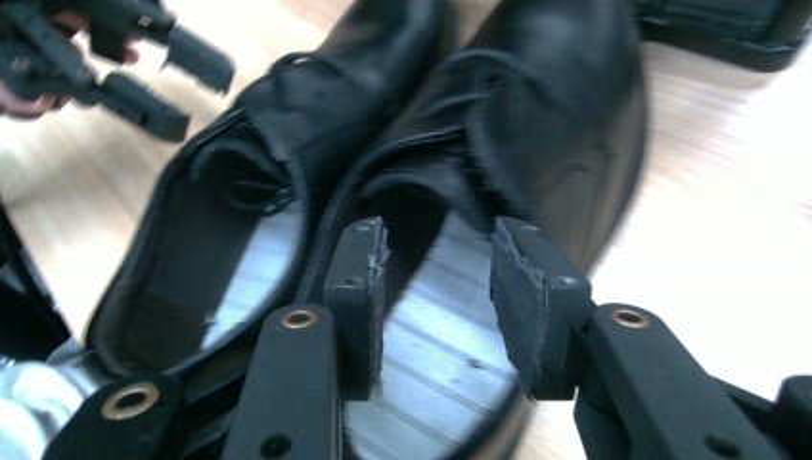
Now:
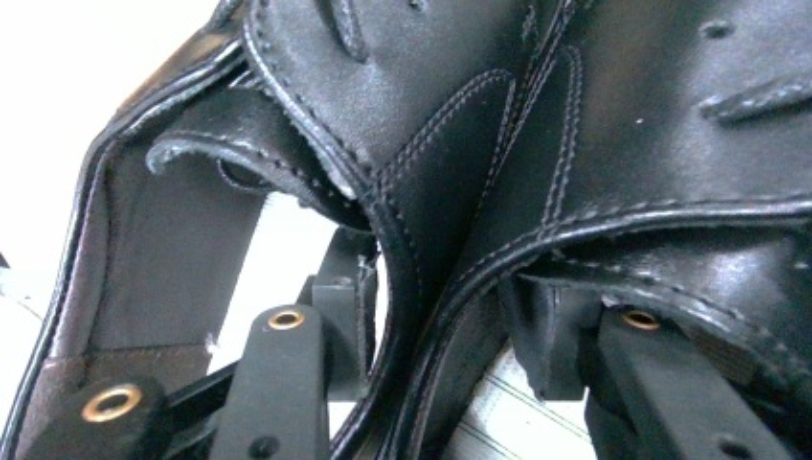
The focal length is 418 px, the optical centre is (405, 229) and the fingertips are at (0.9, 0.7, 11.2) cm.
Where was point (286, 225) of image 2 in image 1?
[265, 255]
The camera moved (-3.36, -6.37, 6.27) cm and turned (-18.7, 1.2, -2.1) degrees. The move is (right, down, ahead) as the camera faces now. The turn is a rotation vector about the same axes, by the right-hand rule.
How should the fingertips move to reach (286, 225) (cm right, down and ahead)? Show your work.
Match in image 1: (265, 255)
Lens distortion: small
Without the rotation = (265, 255) rotated by (18.7, -1.2, 2.1) degrees = (252, 110)
Disparity in y = 110 - 225 = -115 px
Pixels from centre = 110 - 229 = -119 px
Depth = (focal length * move down - pixels from centre * move ahead) / disparity = (418 * (-6.37) - (-119) * 6.27) / (-115) = (-2662.66 - (-746.13)) / (-115) = -1916.53 / (-115) = 16.7 cm
Right of the camera = (x - centre x) * depth / focal length = (286 - 405) * 16.7 / 418 = -4.8 cm
Down from the camera = (y - centre y) * depth / focal length = (225 - 229) * 16.7 / 418 = -0.2 cm
From the fingertips = (right, down, depth) - fingertips = (-4.8, -0.2, 16.7) - (0.9, 0.7, 11.2) = (-5.7, -0.9, 5.5) cm
If I closed now, would that point be between the fingertips? no
